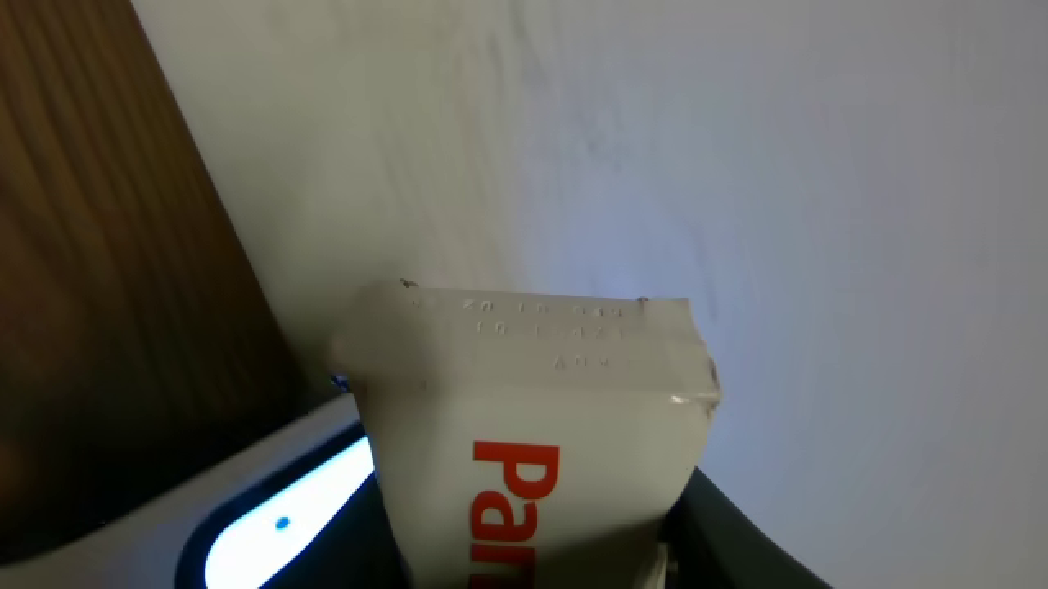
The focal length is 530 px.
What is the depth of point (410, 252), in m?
0.181
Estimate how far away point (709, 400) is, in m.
0.062
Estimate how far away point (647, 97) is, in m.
0.149
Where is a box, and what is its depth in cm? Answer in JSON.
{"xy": [524, 442], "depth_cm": 6.4}
